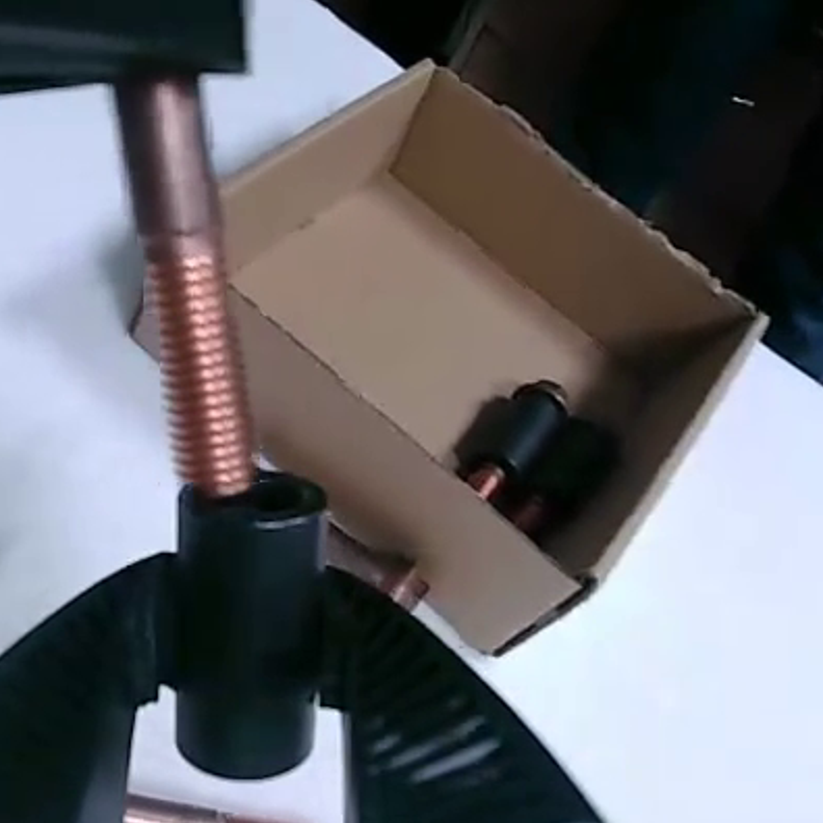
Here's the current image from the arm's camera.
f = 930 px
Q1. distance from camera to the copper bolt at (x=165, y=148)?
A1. That's 4.2 inches.

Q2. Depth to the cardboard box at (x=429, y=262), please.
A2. About 14.4 inches.

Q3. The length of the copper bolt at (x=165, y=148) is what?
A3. Approximately 1.9 inches.

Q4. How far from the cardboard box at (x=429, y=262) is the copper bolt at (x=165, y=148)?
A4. approx 10.7 inches

